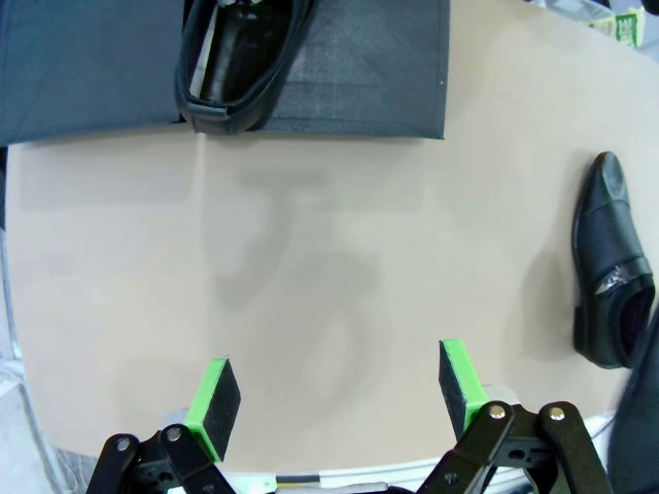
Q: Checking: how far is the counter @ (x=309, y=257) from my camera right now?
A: Around 370 millimeters.
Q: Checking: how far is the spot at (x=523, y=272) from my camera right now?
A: Around 401 millimeters.
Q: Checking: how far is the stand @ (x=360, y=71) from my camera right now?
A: Around 285 millimeters.
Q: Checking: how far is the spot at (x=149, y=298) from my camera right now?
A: Around 355 millimeters.
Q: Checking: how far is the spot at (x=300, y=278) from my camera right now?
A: Around 371 millimeters.
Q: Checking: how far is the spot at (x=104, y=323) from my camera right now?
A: Around 351 millimeters.
